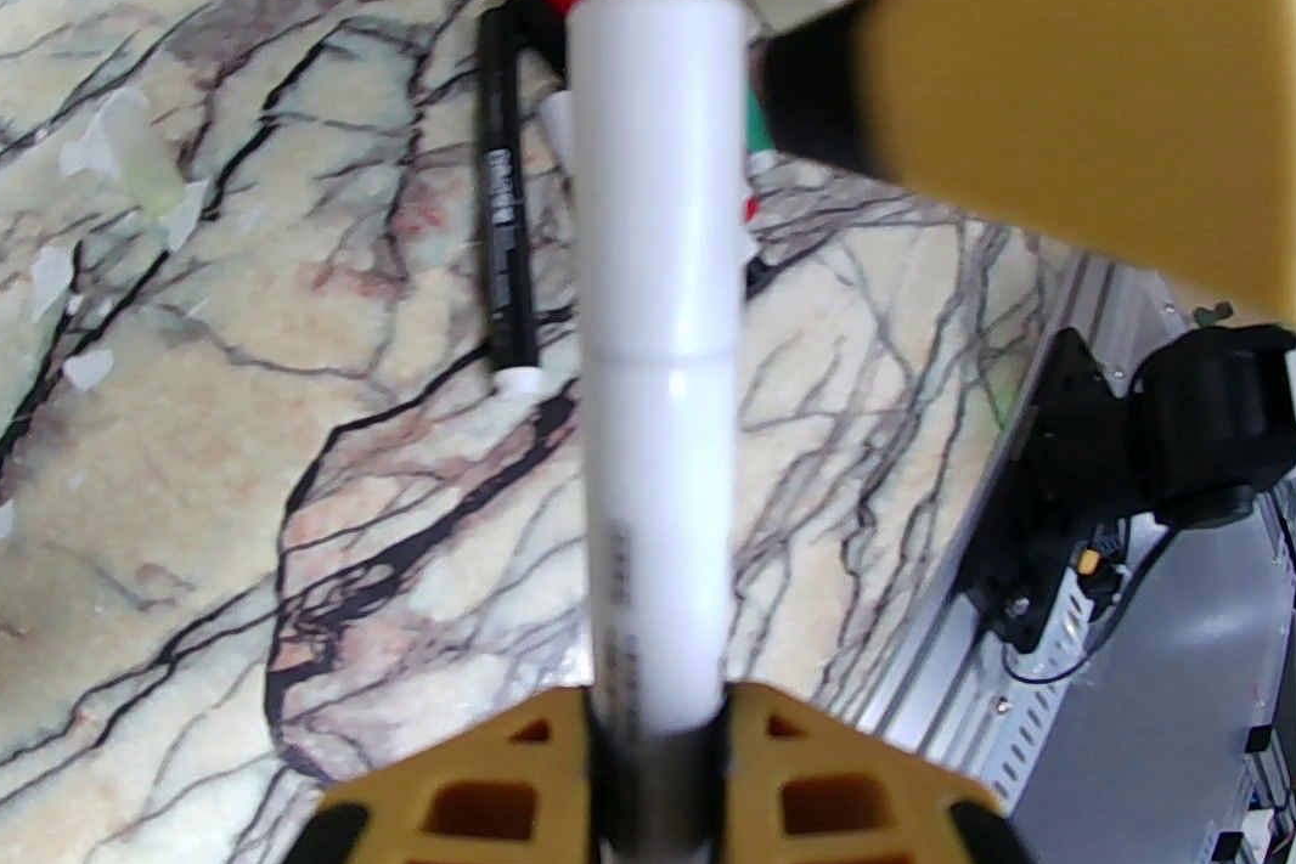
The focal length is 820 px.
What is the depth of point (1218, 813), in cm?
44.7
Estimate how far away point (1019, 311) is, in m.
0.429
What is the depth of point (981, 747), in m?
0.314
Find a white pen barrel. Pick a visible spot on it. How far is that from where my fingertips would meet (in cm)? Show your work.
Where the fingertips would meet: pixel (614, 692), depth ≈ 9.2 cm
White pen barrel: pixel (659, 72), depth ≈ 6.2 cm
Ahead = object depth - fingertip depth = 6.2 - 9.2 = -3.0 cm
Right of the fingertips ≈ 0.5 cm
Down from the fingertips ≈ -6.5 cm
Total distance = √(ahead² + right² + down²) = √((-3.0)² + 0.5² + (-6.5)²) = 7.2 cm
